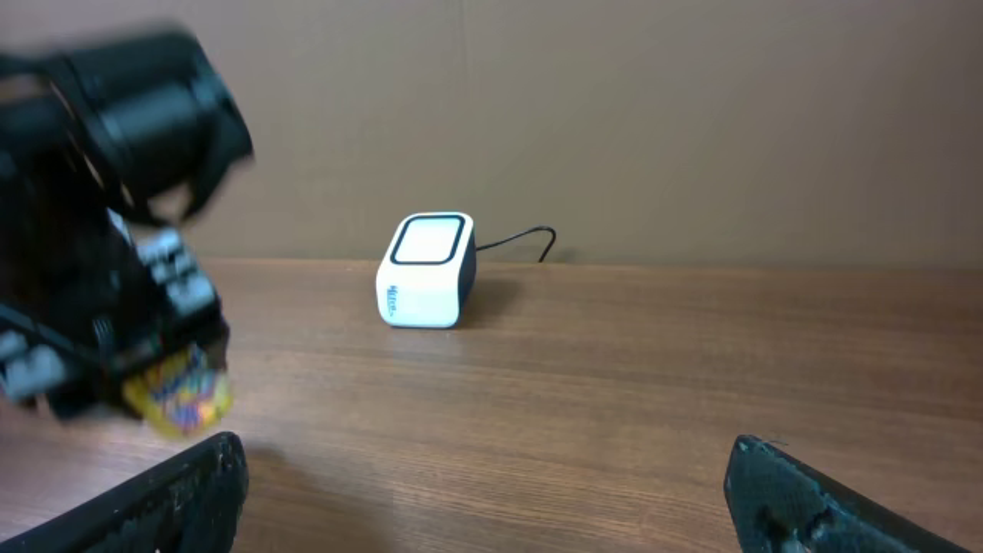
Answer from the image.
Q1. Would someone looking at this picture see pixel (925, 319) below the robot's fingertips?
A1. no

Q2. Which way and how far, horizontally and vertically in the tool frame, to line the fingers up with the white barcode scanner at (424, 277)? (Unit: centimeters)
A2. left: 6.5 cm; down: 14.0 cm

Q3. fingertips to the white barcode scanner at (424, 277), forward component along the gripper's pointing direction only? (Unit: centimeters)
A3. 38.6 cm

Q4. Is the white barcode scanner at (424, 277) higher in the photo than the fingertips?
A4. yes

